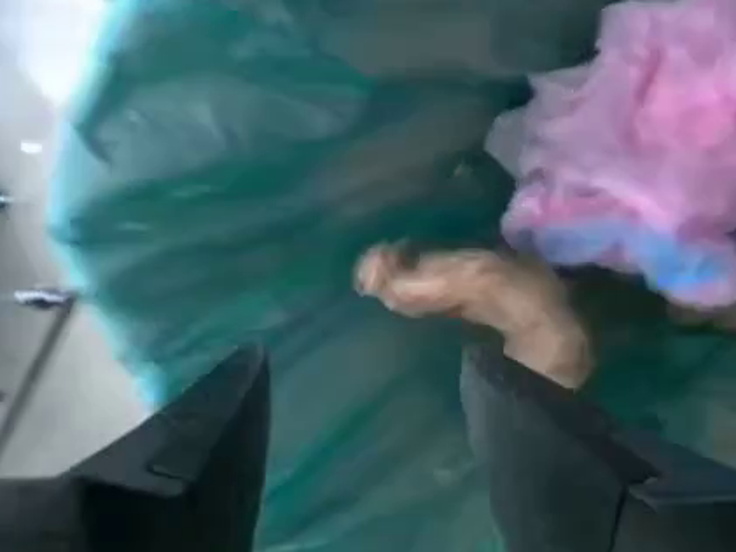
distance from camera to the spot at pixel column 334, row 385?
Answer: About 20 cm from the camera.
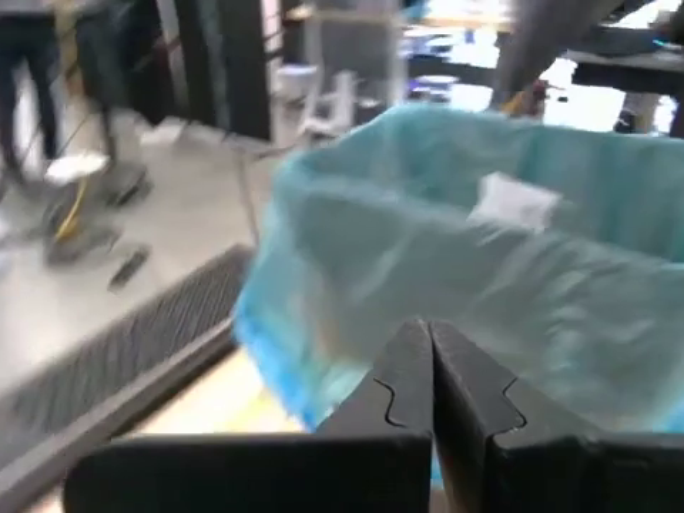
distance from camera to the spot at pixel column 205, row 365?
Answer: About 44 cm from the camera.
